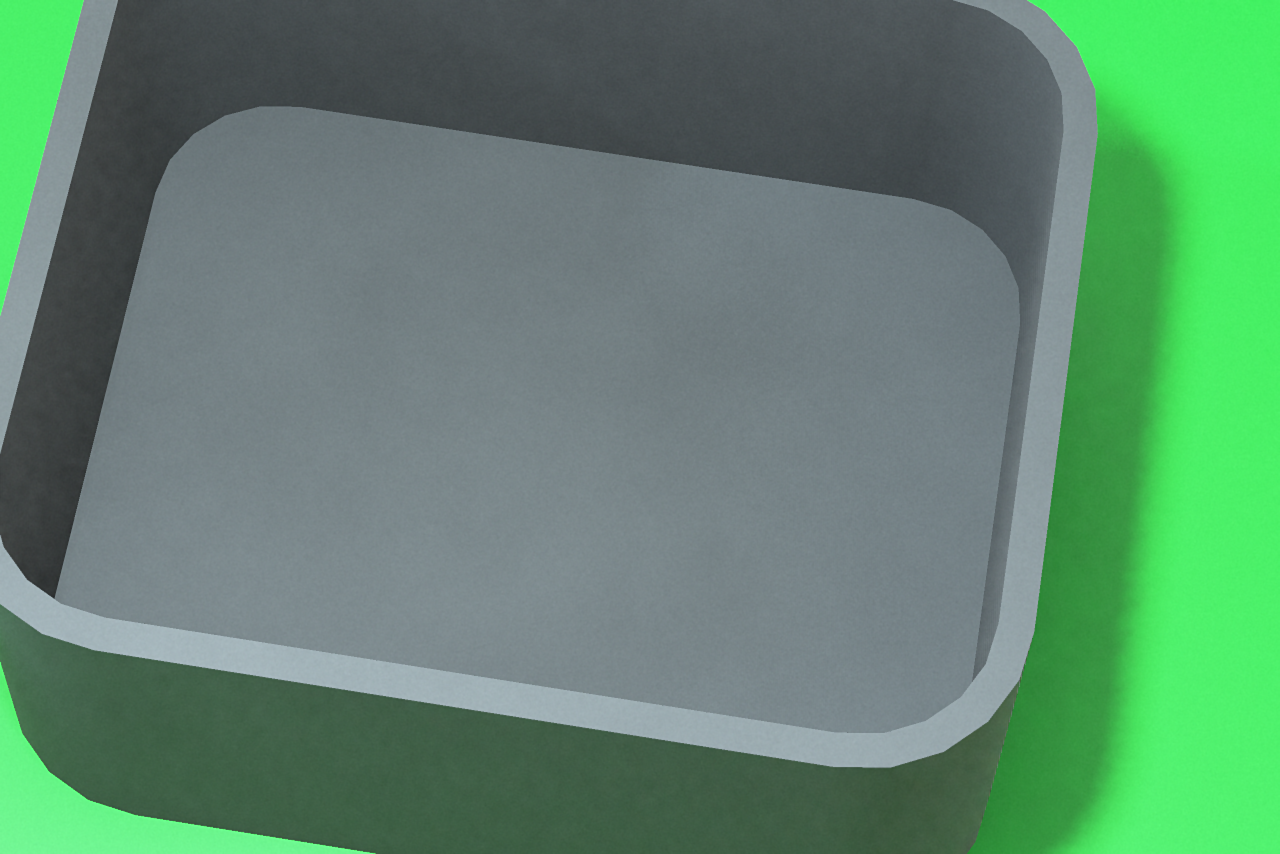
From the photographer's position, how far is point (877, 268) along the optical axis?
2.548ft

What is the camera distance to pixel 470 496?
29.64 inches

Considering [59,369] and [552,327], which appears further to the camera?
[552,327]

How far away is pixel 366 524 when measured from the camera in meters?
0.75

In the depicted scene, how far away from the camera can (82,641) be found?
2.164ft

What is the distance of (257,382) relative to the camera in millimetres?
763

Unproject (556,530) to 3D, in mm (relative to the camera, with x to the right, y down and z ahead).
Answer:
(-16, 19, 750)

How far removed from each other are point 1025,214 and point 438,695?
0.550 feet

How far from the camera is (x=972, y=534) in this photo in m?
0.75

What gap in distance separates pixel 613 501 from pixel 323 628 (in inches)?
2.35

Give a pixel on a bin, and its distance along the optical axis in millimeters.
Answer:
(541, 417), 761 millimeters

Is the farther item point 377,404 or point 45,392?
point 377,404

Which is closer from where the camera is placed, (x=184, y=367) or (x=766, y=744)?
(x=766, y=744)

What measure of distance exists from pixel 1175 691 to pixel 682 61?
0.488 feet

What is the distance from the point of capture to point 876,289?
0.77 meters

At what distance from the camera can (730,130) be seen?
0.77 meters

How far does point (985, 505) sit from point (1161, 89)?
0.10m

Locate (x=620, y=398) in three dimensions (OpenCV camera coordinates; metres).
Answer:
(-0.004, -0.005, 0.763)
